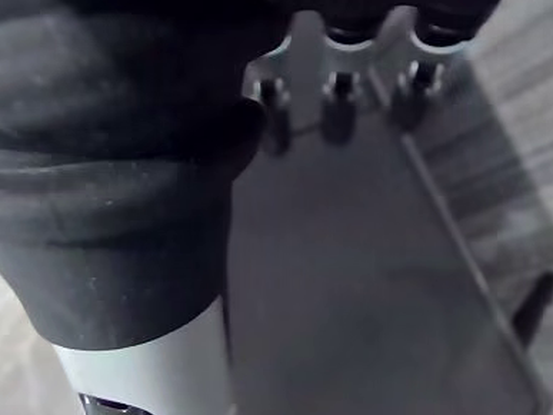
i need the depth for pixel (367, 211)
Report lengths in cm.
38.3
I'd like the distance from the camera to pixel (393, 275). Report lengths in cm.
37.7
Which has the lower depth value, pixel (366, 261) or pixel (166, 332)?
pixel (166, 332)
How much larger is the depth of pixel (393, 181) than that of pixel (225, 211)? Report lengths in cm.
34.0
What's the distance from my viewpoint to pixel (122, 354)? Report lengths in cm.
7.0
